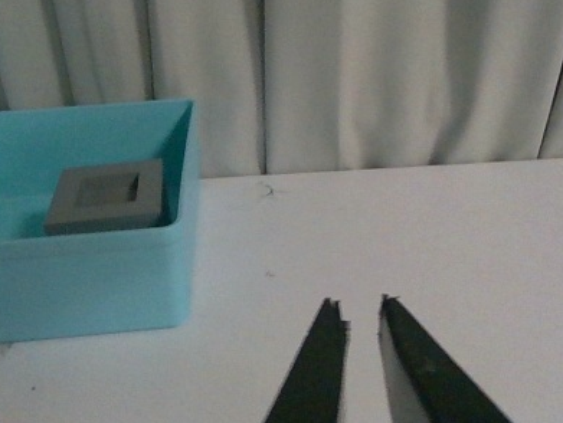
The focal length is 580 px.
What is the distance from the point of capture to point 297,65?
576 mm

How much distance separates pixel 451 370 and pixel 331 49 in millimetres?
521

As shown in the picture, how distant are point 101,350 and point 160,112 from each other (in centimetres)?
24.9

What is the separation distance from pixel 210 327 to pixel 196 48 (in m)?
0.28

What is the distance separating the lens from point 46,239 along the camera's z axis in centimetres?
39.7

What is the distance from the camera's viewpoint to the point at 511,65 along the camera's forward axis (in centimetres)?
58.7

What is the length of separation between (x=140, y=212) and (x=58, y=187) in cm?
8.7

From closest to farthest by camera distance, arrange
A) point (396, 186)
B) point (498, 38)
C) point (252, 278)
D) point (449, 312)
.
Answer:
1. point (449, 312)
2. point (252, 278)
3. point (498, 38)
4. point (396, 186)

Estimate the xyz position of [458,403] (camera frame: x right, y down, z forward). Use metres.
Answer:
(0.022, 0.024, 0.073)

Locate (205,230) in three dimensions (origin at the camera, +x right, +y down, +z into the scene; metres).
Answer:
(-0.075, 0.019, 0.570)

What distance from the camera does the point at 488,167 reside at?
64.9 cm

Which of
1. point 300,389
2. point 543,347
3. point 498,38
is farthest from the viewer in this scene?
point 498,38

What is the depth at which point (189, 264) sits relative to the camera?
18.32 inches

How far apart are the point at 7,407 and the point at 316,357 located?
398 mm

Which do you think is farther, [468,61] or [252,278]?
[468,61]

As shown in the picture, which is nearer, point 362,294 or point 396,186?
point 362,294

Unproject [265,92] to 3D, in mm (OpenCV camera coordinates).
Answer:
(-17, -126, 604)

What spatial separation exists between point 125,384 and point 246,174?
29.8cm

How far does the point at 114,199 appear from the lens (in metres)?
0.48

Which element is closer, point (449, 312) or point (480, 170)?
point (449, 312)

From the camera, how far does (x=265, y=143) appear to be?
0.65 meters

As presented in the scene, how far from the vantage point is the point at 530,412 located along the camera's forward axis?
39.0 centimetres

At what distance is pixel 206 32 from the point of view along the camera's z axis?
558 mm
